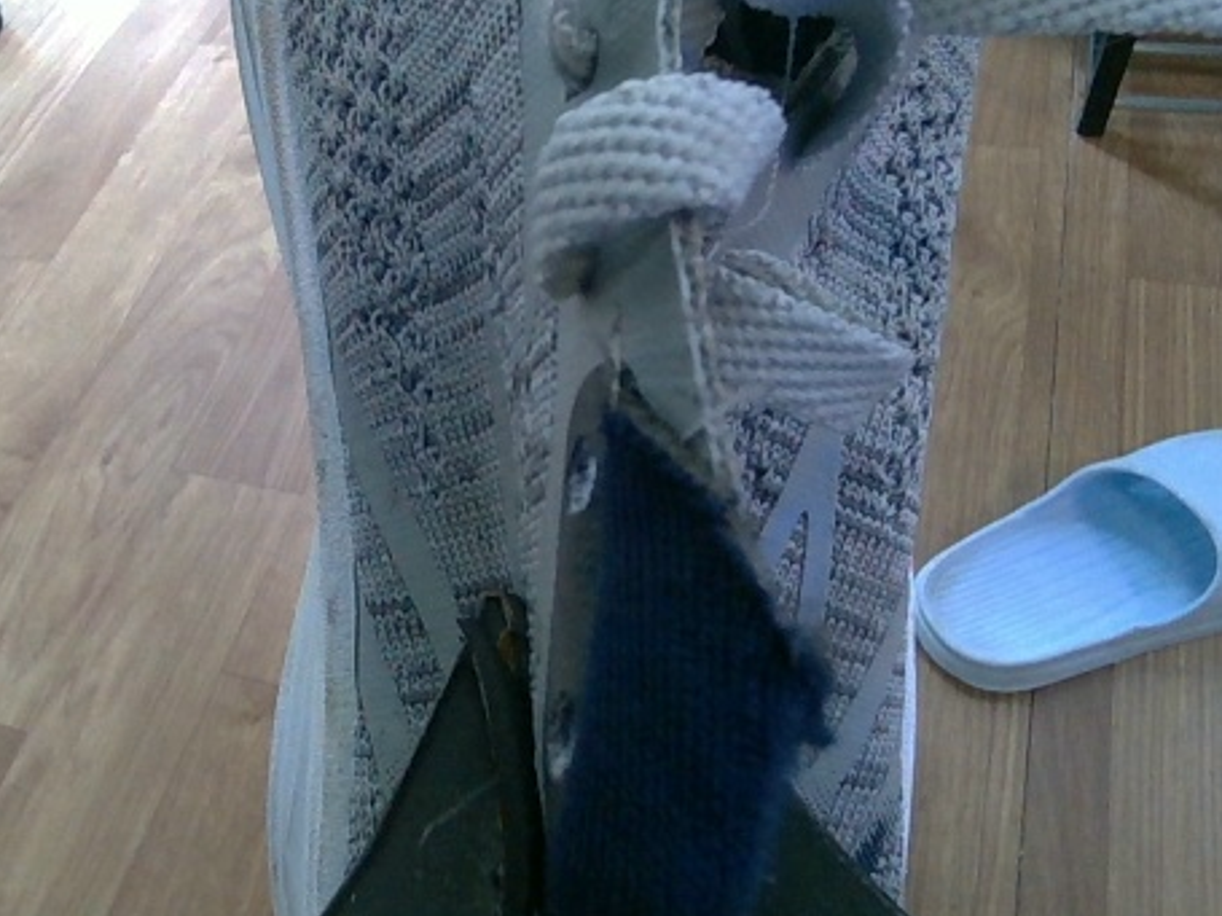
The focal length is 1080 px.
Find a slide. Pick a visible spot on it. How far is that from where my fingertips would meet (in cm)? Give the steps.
Where the fingertips would meet: pixel (550, 622), depth ≈ 10.2 cm
Slide: pixel (1113, 584), depth ≈ 58.1 cm
Forward = object depth - fingertip depth = 58.1 - 10.2 = 47.9 cm
Right of the fingertips ≈ 35.0 cm
Down from the fingertips ≈ 8.1 cm
Straight-line distance = √(forward² + right² + down²) = √(47.9² + 35.0² + 8.1²) = 59.9 cm
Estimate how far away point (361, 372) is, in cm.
11.1
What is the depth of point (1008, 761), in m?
0.570
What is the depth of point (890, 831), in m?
0.112
